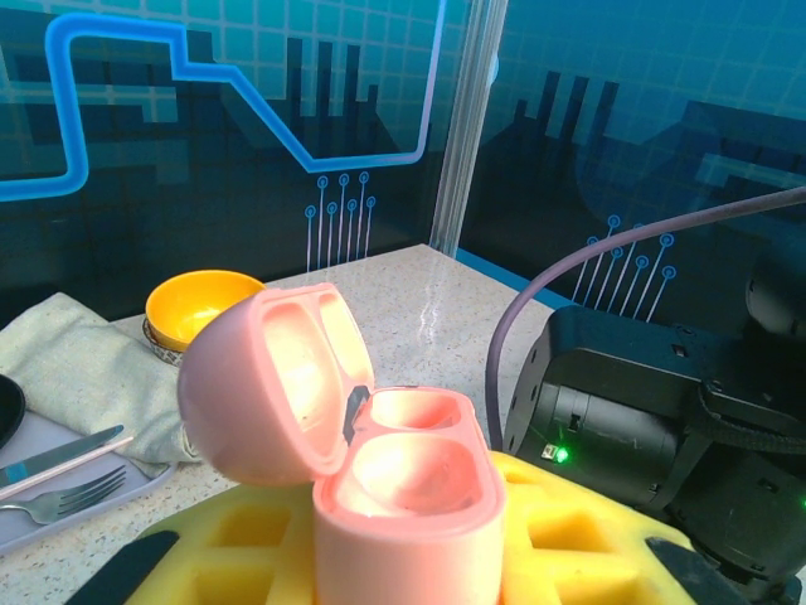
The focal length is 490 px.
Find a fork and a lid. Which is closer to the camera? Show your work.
Fork: pixel (57, 504), depth ≈ 32.4 cm
Lid: pixel (270, 374), depth ≈ 5.7 cm
Compare the depths: 5.7 < 32.4
Closer to the camera: lid
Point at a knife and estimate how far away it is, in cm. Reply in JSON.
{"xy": [23, 472], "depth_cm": 34.0}
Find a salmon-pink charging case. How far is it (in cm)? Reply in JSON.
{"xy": [409, 497], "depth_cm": 6.6}
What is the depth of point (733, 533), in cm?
18.1
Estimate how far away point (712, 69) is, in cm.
55.4
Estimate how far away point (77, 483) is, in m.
0.344
